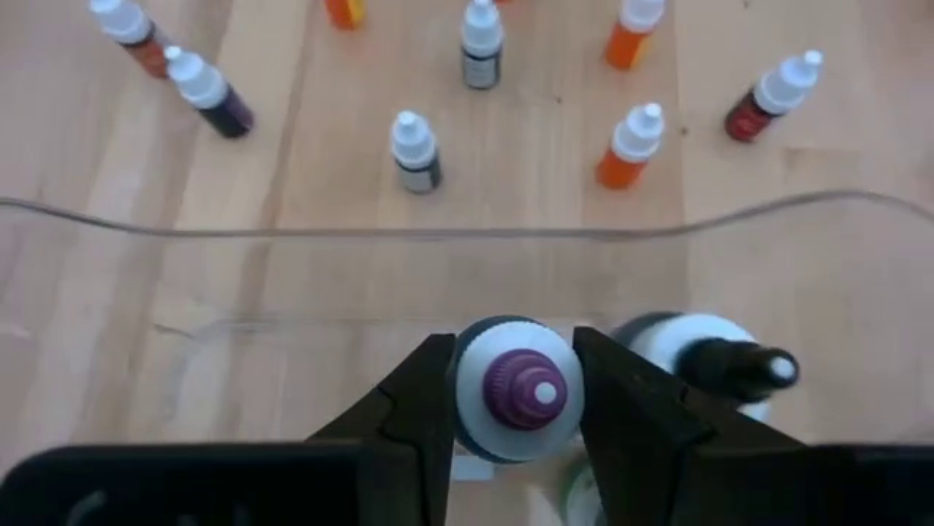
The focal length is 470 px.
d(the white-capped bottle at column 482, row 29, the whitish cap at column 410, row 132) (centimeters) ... 6
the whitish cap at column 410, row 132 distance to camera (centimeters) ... 18
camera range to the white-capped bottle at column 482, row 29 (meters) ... 0.20
